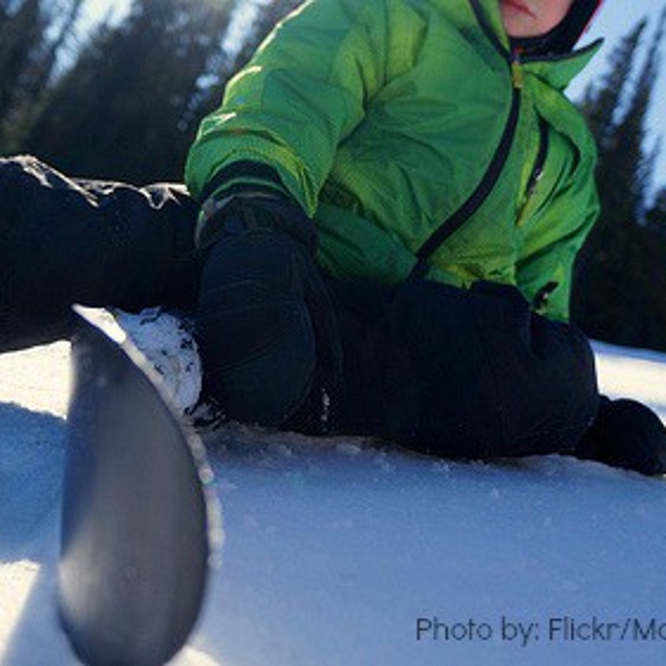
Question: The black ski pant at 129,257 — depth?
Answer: The camera is 0.977 m from the black ski pant at 129,257.

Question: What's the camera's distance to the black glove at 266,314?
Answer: Depth: 0.826 m.

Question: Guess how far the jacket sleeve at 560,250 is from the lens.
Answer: Its depth is about 1.279 m.

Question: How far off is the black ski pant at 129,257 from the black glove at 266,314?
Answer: About 0.191 m, straight-line.

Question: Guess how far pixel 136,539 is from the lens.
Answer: 0.596 m.

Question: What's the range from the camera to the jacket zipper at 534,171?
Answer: Roughly 1.159 m from the viewpoint.

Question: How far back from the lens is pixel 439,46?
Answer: 1.096 m.

